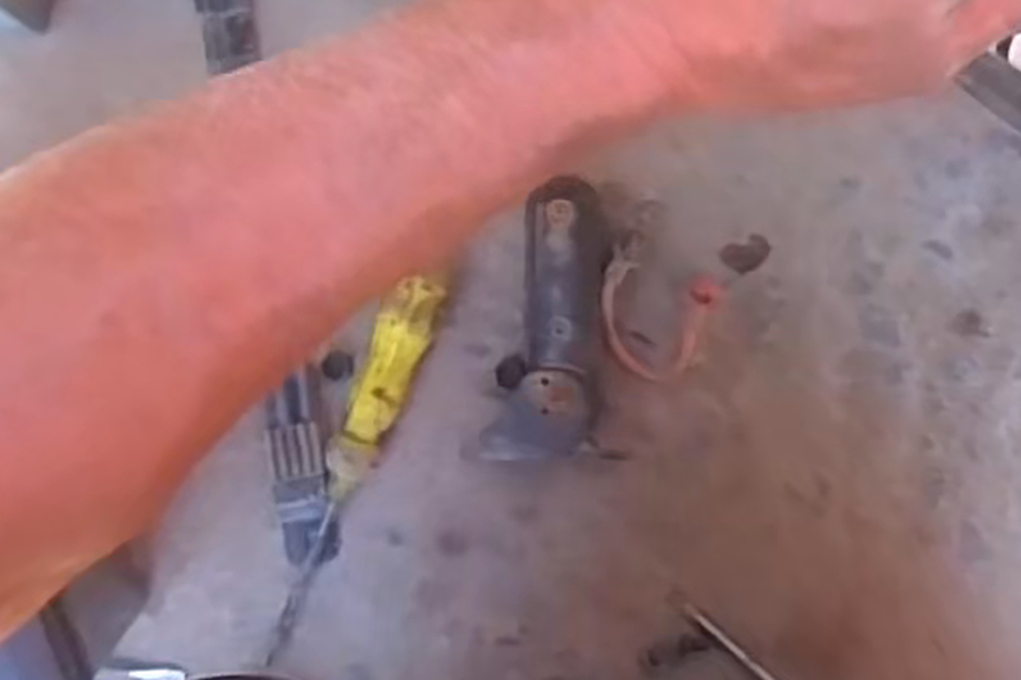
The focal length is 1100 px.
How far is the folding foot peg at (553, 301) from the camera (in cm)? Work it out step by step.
Edge pixels: (583, 180), (535, 461)
Real size: about 13.7 cm
Size in pixels = sqrt((583 - 535)^2 + (461 - 180)^2) = 285 px
Distance = focal length * real size / size in pixels = 1100 * 13.7 / 285 = 52.9 cm
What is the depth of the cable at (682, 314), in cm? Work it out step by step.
Edge pixels: (692, 278), (664, 384)
Real size: about 5.3 cm
Size in pixels = sqrt((692 - 664)^2 + (384 - 278)^2) = 110 px
Distance = focal length * real size / size in pixels = 1100 * 5.3 / 110 = 53.0 cm
